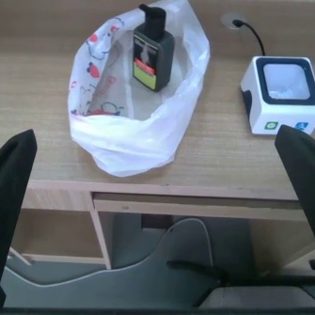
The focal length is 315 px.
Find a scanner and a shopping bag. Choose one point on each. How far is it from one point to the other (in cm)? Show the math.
Scanner: pixel (280, 95), depth ≈ 46.3 cm
Shopping bag: pixel (126, 126), depth ≈ 39.0 cm
Offset across the image ≈ 23.5 cm
Depth offset = 46.3 - 39.0 = 7.3 cm
Straight-line distance = √(offset across the image² + depth offset²) = √(23.5² + 7.3²) = 24.6 cm
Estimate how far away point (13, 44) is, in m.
0.612
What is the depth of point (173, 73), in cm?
56.4
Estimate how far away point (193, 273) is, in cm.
105.5
